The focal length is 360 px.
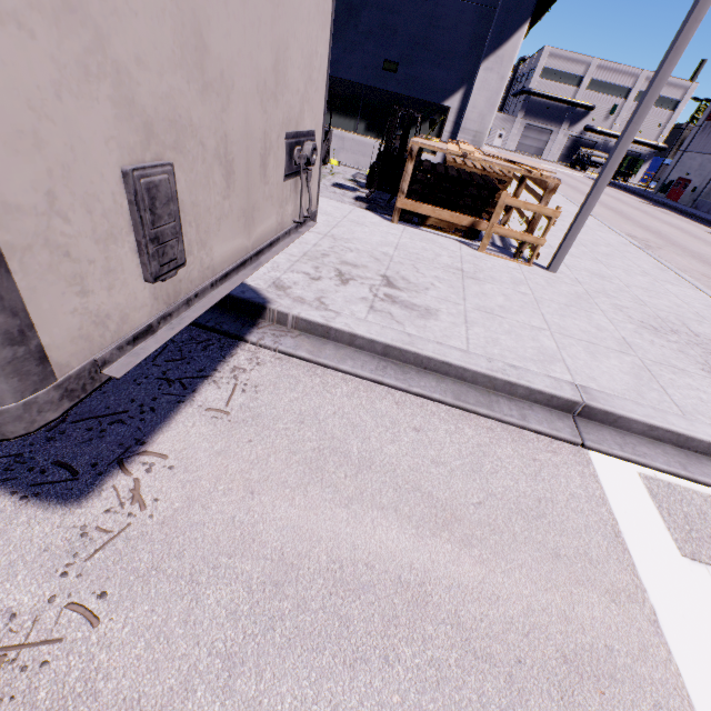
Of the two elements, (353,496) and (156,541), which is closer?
(156,541)

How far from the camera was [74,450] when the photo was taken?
2.46 metres

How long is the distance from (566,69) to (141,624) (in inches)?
3311

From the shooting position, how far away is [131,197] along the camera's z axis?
1.05 meters

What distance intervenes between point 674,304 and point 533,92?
73.5 m

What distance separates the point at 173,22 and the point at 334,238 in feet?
17.4

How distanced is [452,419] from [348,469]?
128 centimetres

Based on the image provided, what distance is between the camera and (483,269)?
6.64 metres

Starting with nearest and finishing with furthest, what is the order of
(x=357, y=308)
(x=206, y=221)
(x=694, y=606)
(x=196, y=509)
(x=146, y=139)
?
(x=146, y=139), (x=206, y=221), (x=196, y=509), (x=694, y=606), (x=357, y=308)

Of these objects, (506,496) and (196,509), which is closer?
(196,509)

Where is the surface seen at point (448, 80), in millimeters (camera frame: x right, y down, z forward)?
(3017, -8943, 11562)

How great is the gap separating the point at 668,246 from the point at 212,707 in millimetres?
20616

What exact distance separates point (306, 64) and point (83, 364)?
2.02m

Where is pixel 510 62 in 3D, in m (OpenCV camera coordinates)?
(4.73, -8.94, 10.85)

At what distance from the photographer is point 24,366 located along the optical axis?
888 millimetres

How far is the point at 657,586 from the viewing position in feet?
8.41

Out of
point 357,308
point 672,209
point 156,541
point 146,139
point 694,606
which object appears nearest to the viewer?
point 146,139

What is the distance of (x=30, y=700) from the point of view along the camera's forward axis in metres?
1.53

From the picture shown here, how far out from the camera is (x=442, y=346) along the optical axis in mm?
4047

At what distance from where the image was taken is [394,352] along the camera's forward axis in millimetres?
3941

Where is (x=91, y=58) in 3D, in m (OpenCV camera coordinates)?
(-0.64, -0.72, 0.86)

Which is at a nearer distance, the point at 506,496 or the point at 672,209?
the point at 506,496

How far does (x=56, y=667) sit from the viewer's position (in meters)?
1.62
